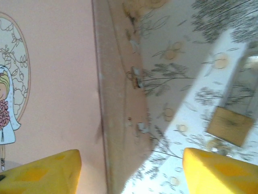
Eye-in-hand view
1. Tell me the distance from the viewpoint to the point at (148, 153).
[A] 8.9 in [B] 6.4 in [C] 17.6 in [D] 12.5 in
B
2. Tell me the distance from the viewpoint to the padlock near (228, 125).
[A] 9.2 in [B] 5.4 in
B
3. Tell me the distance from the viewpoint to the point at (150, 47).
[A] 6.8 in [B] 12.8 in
A
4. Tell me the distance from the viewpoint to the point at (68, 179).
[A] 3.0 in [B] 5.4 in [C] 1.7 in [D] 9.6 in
A
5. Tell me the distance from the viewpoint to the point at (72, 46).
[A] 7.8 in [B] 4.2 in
B
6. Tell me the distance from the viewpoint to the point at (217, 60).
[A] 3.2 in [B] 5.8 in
B
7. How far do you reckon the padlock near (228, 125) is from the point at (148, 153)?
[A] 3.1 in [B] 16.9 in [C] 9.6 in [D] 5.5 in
A
